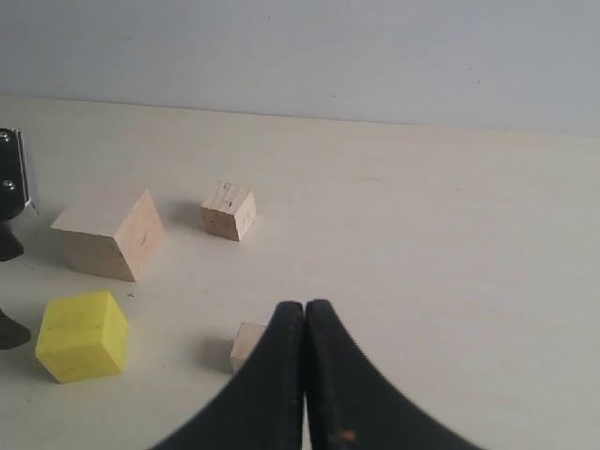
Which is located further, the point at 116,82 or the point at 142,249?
the point at 116,82

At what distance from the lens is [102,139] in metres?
0.76

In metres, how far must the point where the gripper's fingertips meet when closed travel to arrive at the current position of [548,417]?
0.39

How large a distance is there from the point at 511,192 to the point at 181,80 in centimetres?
53.7

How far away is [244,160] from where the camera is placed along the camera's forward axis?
0.70 metres

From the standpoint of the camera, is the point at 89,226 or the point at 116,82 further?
the point at 116,82

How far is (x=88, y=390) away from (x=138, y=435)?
0.07m

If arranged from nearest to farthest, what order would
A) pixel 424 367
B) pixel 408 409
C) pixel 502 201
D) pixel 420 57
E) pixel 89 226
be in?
pixel 408 409 < pixel 424 367 < pixel 89 226 < pixel 502 201 < pixel 420 57

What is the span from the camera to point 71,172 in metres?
0.70

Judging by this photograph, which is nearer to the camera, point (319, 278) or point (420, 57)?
point (319, 278)

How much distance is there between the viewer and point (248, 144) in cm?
72.5

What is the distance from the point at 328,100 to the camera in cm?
73.9

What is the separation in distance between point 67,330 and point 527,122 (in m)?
0.66

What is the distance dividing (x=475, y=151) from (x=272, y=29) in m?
0.34

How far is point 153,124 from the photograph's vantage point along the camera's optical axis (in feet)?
2.56

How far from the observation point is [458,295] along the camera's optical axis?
504mm

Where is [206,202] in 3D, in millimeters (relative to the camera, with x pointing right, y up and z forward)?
(-112, 5, 563)

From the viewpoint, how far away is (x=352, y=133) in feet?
2.39

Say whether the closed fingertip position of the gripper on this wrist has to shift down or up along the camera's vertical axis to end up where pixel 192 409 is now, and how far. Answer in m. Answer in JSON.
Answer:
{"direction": "down", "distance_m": 0.155}

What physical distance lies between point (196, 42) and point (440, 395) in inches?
23.19

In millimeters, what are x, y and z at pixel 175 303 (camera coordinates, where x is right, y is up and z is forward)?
(-138, -108, 521)

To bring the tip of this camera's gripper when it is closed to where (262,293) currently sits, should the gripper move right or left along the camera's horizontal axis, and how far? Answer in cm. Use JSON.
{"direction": "left", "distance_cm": 4.3}

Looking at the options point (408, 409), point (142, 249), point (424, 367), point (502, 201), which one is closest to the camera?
point (408, 409)

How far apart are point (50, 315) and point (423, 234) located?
415mm

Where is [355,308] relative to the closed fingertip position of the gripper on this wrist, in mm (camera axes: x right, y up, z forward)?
(60, -77, 380)

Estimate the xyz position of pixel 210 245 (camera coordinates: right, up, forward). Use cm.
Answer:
(-11.1, -4.8, 57.9)

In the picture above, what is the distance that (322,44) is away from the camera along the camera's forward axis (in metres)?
0.67
